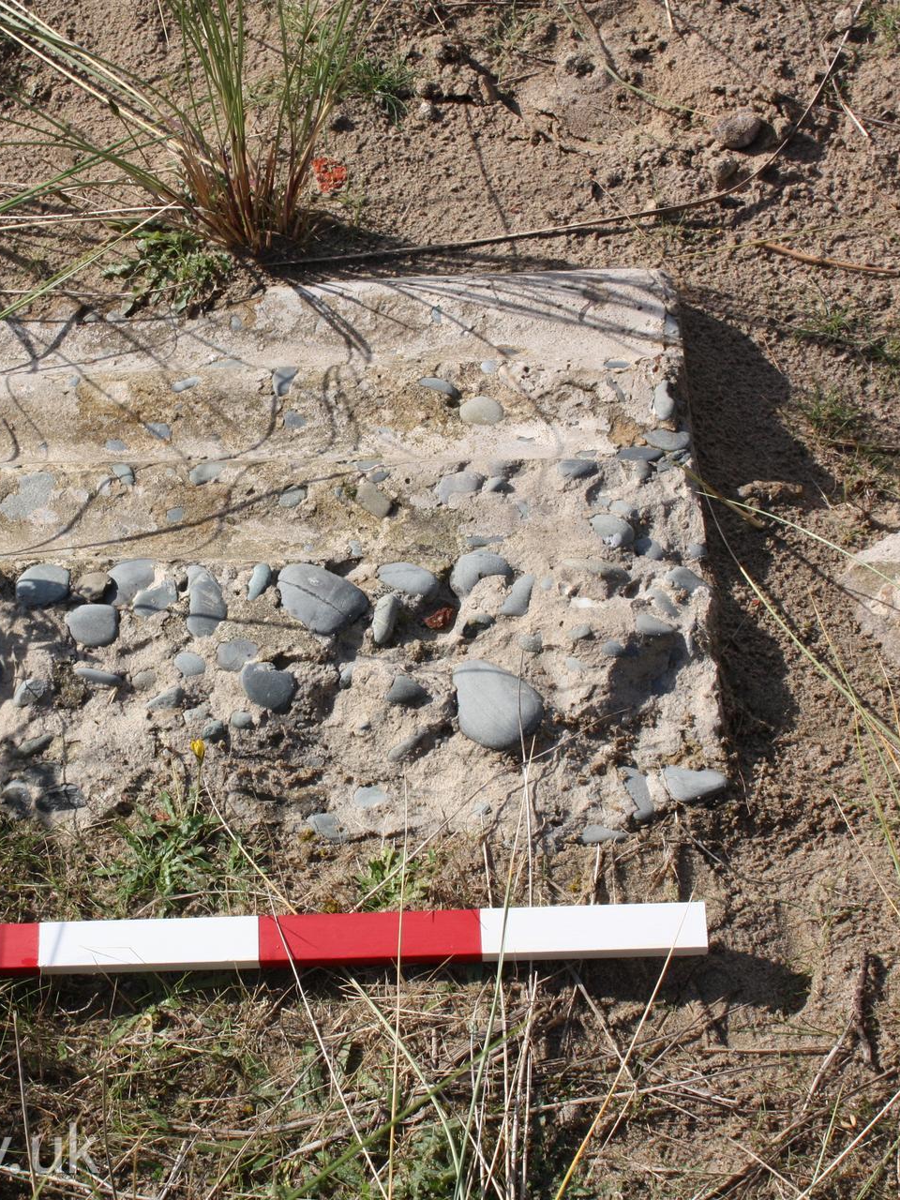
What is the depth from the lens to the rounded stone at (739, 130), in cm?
128.6
